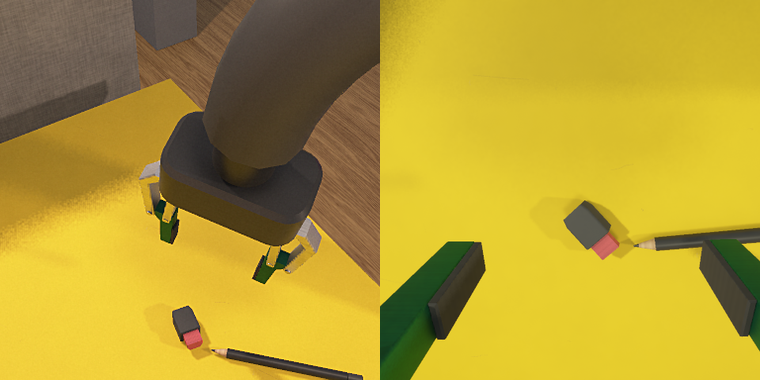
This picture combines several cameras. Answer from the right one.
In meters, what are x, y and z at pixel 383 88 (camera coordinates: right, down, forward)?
(-0.149, -0.082, 0.237)

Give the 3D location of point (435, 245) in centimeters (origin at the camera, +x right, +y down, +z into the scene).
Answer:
(-11.4, 4.8, 24.9)

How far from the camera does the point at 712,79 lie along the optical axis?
173 mm

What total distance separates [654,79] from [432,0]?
0.173 metres

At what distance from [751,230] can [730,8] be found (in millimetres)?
141

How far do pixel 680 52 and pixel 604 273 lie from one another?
0.165 metres

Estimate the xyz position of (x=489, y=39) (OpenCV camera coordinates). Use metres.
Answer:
(-0.058, -0.109, 0.208)

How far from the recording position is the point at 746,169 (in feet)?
0.577

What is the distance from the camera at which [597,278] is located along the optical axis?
8.49 inches

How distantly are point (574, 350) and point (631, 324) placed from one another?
55mm

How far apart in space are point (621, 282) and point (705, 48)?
0.173 metres

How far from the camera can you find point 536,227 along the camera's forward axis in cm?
22.2

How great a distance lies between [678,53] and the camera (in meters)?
0.176

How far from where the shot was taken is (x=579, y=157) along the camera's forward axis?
20.4 cm

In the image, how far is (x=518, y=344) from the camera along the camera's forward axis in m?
0.244

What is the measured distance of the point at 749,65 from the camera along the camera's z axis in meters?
0.166

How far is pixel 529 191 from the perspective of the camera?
0.718 ft
